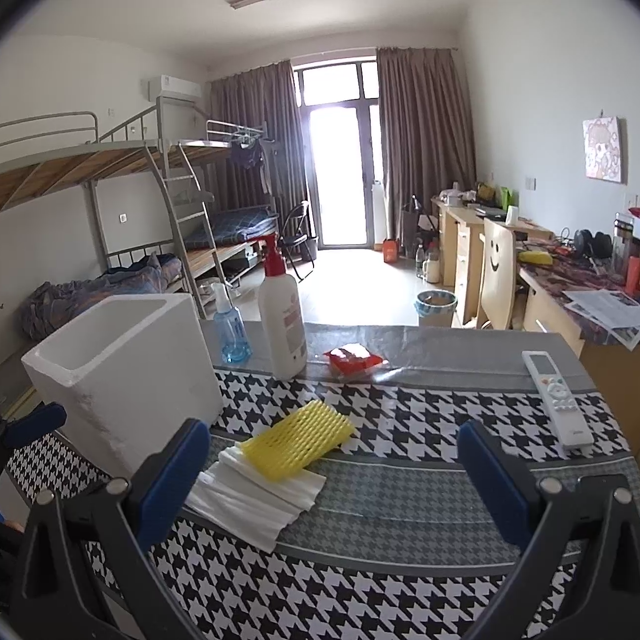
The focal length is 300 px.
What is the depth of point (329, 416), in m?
0.332
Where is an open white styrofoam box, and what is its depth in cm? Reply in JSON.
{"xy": [126, 369], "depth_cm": 21.8}
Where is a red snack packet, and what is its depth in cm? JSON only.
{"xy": [355, 360], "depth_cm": 40.4}
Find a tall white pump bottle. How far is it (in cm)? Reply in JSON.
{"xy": [283, 320], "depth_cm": 37.8}
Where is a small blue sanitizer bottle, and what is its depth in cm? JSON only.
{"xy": [230, 330], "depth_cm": 44.9}
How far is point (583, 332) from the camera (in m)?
0.460
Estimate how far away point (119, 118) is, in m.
1.810
